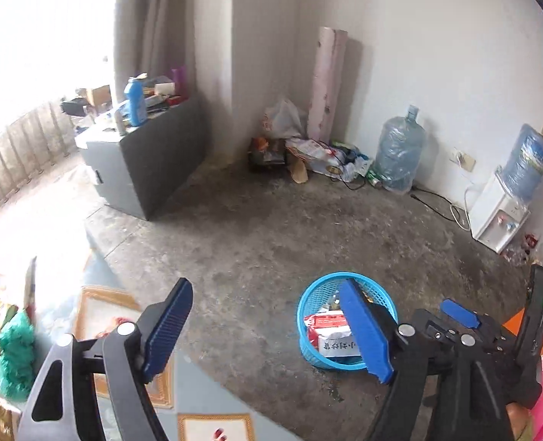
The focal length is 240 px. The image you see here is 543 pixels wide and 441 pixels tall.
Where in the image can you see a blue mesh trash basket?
(311, 302)

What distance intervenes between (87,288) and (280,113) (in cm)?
129.3

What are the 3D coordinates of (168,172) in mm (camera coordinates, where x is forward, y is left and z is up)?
(999, 471, 222)

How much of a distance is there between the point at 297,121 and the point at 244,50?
1.768 feet

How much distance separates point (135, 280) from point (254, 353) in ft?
1.596

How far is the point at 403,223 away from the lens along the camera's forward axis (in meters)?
1.032

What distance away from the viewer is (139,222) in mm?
927

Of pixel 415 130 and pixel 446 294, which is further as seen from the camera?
pixel 415 130

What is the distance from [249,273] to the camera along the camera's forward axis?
80.0cm

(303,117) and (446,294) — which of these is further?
(303,117)

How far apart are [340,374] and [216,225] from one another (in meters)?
0.724

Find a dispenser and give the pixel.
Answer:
[500,218]

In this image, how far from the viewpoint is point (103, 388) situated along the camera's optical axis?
0.143 m

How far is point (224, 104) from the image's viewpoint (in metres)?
1.101

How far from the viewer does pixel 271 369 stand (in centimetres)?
57.0

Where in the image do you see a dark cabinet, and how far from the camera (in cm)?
(149, 157), 83.5 cm

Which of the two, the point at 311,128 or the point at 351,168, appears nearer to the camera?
the point at 351,168

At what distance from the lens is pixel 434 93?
0.937 metres

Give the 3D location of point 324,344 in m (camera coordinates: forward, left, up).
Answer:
(0.531, -0.137, -0.316)

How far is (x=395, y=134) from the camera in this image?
102.4cm

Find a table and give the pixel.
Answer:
[118, 310]
